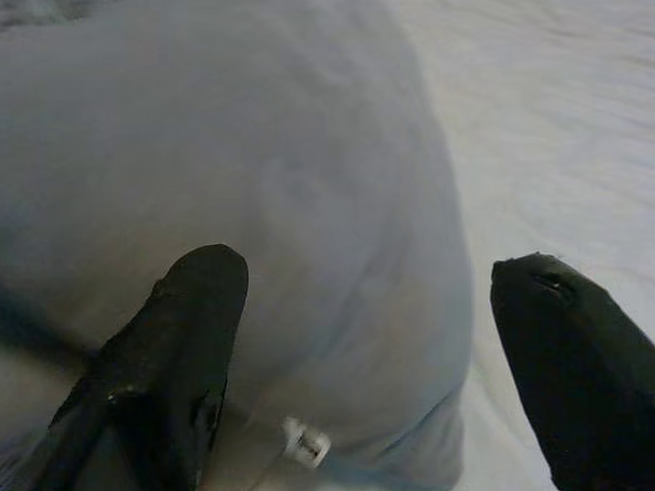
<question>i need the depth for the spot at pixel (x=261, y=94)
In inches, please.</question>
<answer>5.6 in</answer>
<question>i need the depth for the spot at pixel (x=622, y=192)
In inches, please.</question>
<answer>15.7 in</answer>
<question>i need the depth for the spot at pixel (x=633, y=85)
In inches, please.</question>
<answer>21.8 in</answer>
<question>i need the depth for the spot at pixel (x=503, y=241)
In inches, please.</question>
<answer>14.1 in</answer>
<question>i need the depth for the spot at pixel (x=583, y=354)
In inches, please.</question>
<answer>2.7 in</answer>
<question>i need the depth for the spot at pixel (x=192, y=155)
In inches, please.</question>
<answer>4.9 in</answer>
